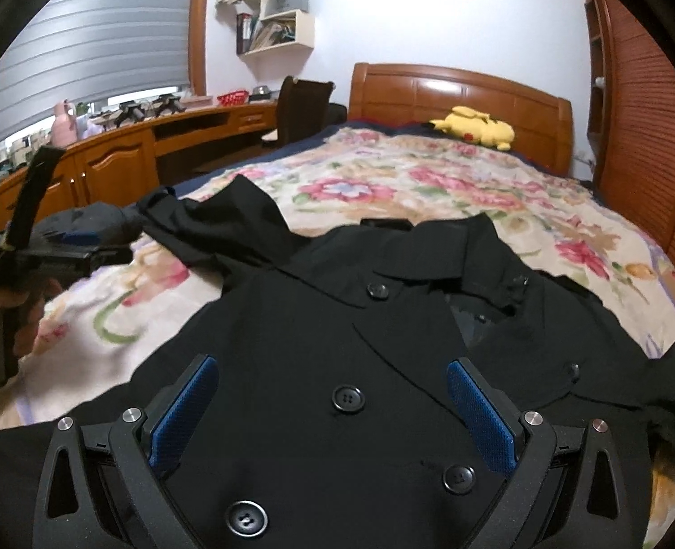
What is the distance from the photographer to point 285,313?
0.793 feet

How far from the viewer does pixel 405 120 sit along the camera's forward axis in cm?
148.9

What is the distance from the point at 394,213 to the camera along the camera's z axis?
1.605 feet

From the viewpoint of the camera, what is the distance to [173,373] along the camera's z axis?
7.17 inches

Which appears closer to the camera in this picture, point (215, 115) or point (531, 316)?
point (531, 316)

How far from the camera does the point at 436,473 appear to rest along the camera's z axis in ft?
0.43

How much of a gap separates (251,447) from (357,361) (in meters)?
0.10

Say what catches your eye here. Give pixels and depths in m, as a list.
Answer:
- yellow plush toy (475, 126): 1.184 m
- curved wooden bench (129, 146): 0.818 m
- collar (452, 258): 0.309 m
- wooden headboard (457, 92): 1.303 m
- dark chair (302, 105): 1.156 m

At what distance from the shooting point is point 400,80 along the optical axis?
1421mm

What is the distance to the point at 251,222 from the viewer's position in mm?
295

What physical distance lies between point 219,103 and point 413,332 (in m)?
1.96

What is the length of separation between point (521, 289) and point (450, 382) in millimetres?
244

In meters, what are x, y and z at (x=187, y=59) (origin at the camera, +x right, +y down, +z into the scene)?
(-0.995, -1.454, 1.234)

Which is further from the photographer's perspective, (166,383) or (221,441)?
(166,383)

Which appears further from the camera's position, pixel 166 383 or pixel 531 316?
pixel 531 316

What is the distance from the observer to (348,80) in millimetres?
1600

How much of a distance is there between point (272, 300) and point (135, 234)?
1.174 feet

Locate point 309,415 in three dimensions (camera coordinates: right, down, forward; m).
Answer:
(-0.018, 0.094, 0.168)
